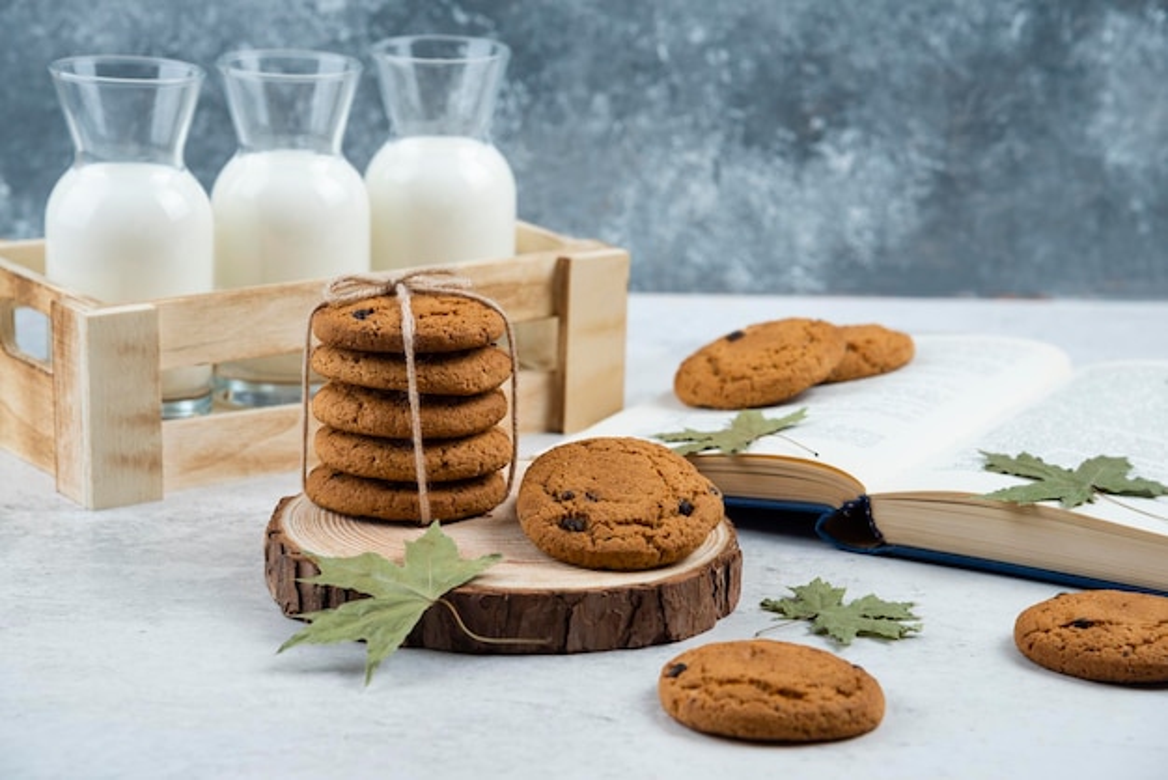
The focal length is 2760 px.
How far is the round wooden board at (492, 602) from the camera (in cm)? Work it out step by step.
Edge pixels: (264, 569), (742, 590)
Actual size: about 15.6 cm
Size in pixels = sqrt((742 - 264)^2 + (590 - 569)^2) = 478 px
Depth = focal length * actual size / size in pixels = 2760 * 15.6 / 478 = 90.1 cm
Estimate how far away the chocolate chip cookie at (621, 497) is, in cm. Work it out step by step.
Edge pixels: (516, 507), (725, 507)
Actual size: about 7.0 cm
Size in pixels = 725 - 516 = 209 px
Depth = focal length * actual size / size in pixels = 2760 * 7.0 / 209 = 92.4 cm
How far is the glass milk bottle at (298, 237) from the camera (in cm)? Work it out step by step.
Edge pixels: (280, 48), (289, 401)
Actual size: about 14.2 cm
Size in pixels = sqrt((289 - 280)^2 + (401 - 48)^2) = 353 px
Depth = focal length * actual size / size in pixels = 2760 * 14.2 / 353 = 111.0 cm
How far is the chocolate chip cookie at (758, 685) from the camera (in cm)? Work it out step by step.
Edge pixels: (657, 687), (885, 697)
Actual size: about 6.9 cm
Size in pixels = sqrt((885 - 657)^2 + (697 - 687)^2) = 228 px
Depth = focal length * actual size / size in pixels = 2760 * 6.9 / 228 = 83.5 cm
